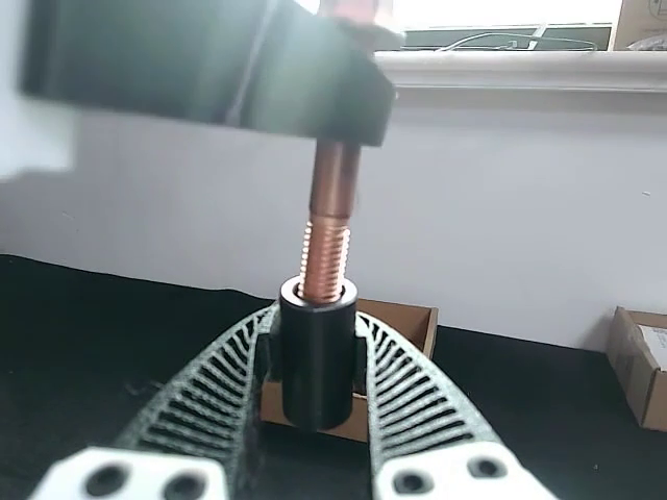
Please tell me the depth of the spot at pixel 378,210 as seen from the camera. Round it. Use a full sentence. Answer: Seen from the camera, the spot at pixel 378,210 lies at a depth of 49 cm.
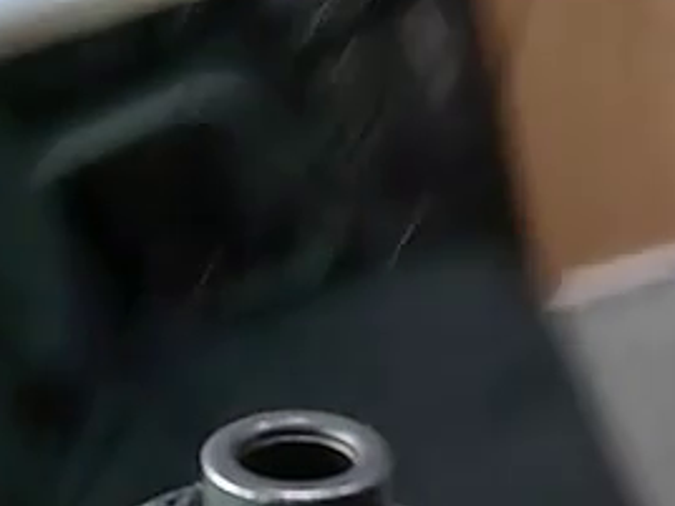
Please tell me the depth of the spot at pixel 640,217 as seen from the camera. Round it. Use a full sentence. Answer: Seen from the camera, the spot at pixel 640,217 lies at a depth of 121 cm.
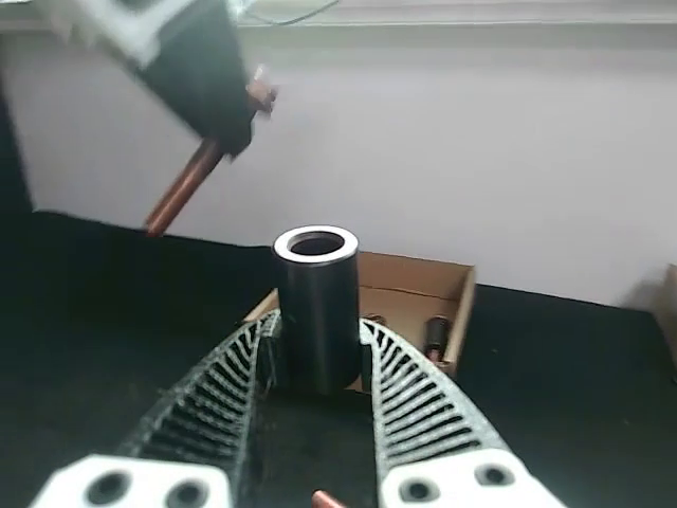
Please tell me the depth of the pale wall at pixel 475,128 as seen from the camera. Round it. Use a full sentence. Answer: Seen from the camera, the pale wall at pixel 475,128 lies at a depth of 44 cm.
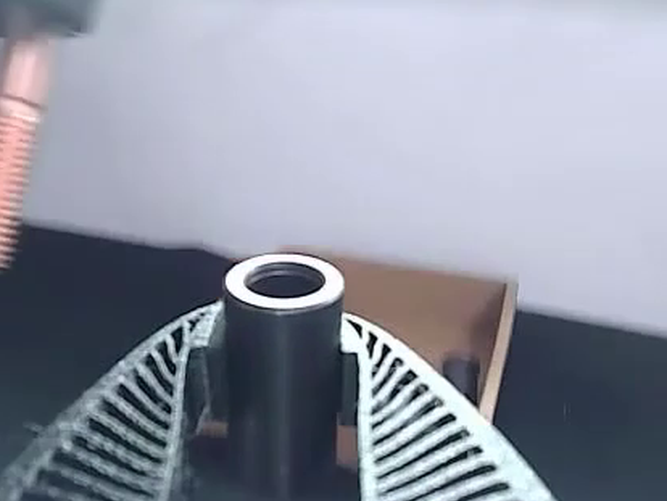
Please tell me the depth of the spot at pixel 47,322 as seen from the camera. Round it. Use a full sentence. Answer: Seen from the camera, the spot at pixel 47,322 lies at a depth of 51 cm.
